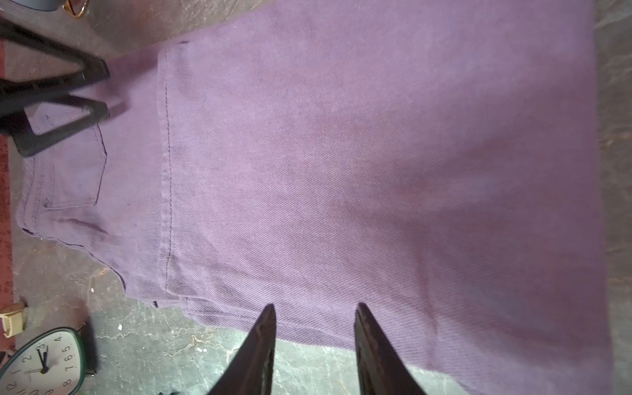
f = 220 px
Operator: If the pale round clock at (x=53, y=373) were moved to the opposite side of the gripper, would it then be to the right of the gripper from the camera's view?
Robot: yes
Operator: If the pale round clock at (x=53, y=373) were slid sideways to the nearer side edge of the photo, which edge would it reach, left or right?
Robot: left
